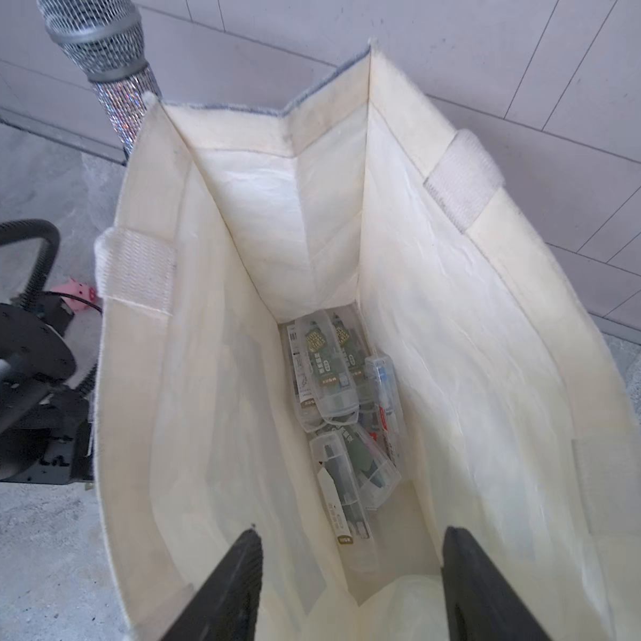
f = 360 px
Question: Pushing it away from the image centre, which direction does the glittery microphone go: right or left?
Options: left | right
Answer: left

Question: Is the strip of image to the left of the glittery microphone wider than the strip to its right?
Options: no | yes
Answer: no

